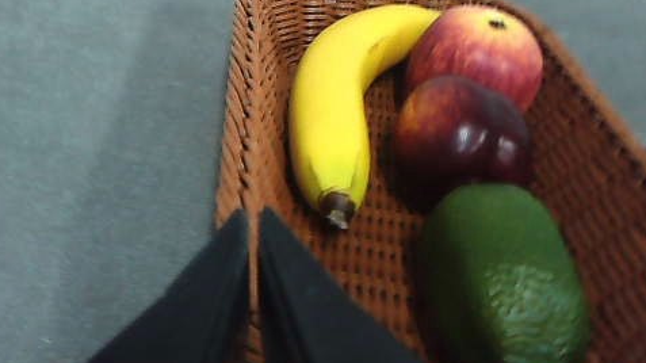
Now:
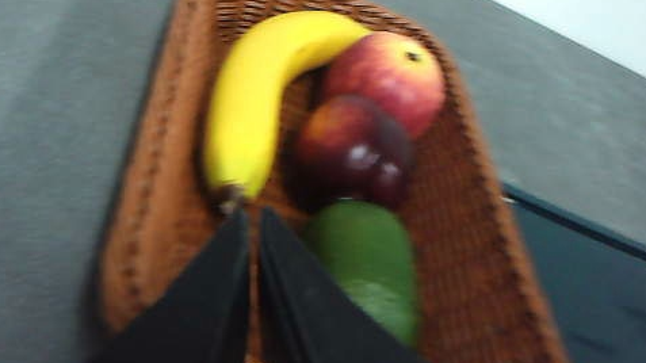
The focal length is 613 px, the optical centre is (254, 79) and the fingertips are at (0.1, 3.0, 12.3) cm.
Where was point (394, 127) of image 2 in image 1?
[498, 99]
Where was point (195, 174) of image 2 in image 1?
[292, 192]
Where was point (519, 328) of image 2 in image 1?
out of view
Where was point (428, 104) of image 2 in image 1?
[528, 72]
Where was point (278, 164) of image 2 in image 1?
[376, 168]
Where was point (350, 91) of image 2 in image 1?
[437, 74]
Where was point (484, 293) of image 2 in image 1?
out of view
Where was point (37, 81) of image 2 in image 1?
[114, 135]
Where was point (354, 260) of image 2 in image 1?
[492, 245]
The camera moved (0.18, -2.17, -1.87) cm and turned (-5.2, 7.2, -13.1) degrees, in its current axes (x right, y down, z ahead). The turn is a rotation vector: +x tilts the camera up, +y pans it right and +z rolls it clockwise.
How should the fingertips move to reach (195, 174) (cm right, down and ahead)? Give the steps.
Same point in image 1: (292, 192)
Lens distortion: small
With the camera's turn undone = (292, 192) rotated by (5.2, -7.2, 13.1) degrees = (195, 133)
Parallax in y = 133 - 174 = -41 px
Pixels from centre = 133 - 79 = 54 px
Depth = (focal length · move down - pixels from centre · move ahead) / parallax = (613 · (-2.17) - 54 · (-1.87)) / (-41) = (-1330.21 - (-100.98)) / (-41) = -1229.23 / (-41) = 30.0 cm
Right of the camera = (x - centre x) · depth / focal length = (195 - 254) · 30.0 / 613 = -2.9 cm
Down from the camera = (y - centre y) · depth / focal length = (174 - 79) · 30.0 / 613 = 4.6 cm
Offset = (right, down, depth) - fingertips = (-2.9, 4.6, 30.0) - (0.1, 3.0, 12.3) = (-3.0, 1.6, 17.7) cm
If I closed now, would that point be between the fingertips? no
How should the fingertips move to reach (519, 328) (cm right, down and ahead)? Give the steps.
Same point in image 1: out of view, so can't triangulate
Depth by eye ≈ 27.1 cm
Right of the camera ≈ 11.6 cm
Down from the camera ≈ 10.9 cm
Offset = (right, down, depth) - fingertips = (11.6, 10.9, 27.1) - (0.1, 3.0, 12.3) = (11.5, 7.9, 14.8) cm
If I closed now, would that point be between the fingertips? no
